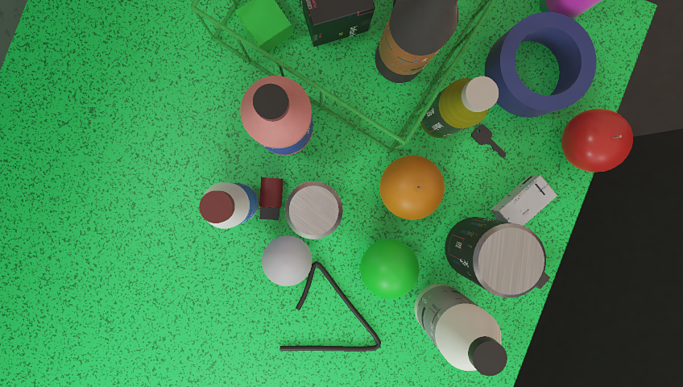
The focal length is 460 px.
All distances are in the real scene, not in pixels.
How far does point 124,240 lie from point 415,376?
383 mm

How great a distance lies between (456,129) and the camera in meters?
0.479

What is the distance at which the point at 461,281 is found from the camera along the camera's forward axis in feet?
1.842

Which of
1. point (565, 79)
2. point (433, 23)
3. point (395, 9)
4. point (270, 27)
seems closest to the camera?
point (433, 23)

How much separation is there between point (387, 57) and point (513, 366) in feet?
1.308

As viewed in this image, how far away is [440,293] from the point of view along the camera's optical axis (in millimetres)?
513

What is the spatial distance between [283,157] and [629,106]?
4.215 feet

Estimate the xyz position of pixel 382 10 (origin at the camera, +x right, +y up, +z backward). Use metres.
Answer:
(0.049, 0.219, -0.553)

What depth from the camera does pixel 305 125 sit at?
434mm

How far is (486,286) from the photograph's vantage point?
0.453 metres

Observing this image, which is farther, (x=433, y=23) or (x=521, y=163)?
(x=521, y=163)

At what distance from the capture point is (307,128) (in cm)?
43.8

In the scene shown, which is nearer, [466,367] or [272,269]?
[466,367]

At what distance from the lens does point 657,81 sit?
1.399 meters

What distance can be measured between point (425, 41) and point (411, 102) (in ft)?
0.493

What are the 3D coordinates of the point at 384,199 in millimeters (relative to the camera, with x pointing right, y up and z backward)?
(48, -7, -513)

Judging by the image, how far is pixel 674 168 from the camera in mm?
904
